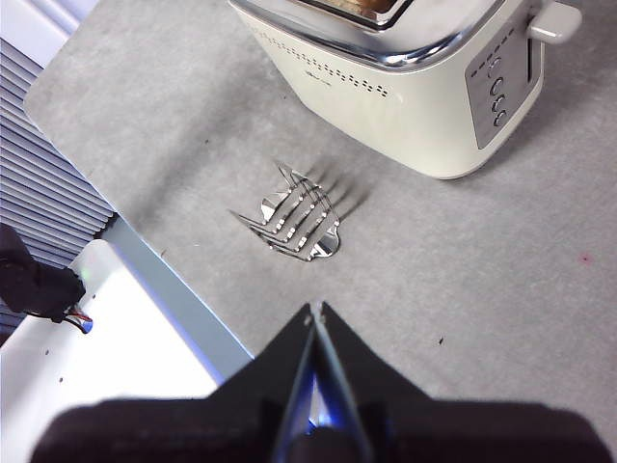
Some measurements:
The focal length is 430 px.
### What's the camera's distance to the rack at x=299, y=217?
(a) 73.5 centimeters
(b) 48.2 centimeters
(b) 48.2 centimeters

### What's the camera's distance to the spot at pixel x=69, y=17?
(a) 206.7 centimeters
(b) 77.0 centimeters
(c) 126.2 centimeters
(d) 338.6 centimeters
(c) 126.2 centimeters

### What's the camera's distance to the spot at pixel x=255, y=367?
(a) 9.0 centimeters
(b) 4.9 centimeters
(a) 9.0 centimeters

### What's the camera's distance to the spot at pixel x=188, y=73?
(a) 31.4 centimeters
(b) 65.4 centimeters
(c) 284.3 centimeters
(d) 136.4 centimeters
(b) 65.4 centimeters

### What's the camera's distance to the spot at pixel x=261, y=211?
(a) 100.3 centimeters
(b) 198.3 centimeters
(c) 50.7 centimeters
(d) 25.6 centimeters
(c) 50.7 centimeters

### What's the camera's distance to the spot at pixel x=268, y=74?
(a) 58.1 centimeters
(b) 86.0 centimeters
(a) 58.1 centimeters

